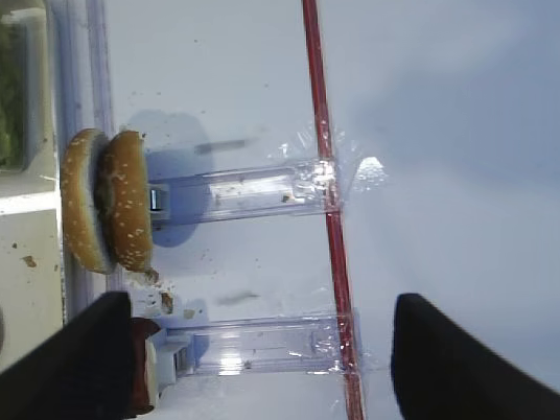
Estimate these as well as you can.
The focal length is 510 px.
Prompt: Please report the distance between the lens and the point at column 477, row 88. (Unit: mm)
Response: 350 mm

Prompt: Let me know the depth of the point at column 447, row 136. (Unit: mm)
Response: 351 mm

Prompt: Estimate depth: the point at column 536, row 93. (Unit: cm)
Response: 34.4 cm

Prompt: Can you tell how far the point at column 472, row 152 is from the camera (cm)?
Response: 34.8 cm

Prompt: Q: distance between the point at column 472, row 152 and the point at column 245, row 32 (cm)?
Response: 18.3 cm

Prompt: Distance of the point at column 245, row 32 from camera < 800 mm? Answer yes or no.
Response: yes

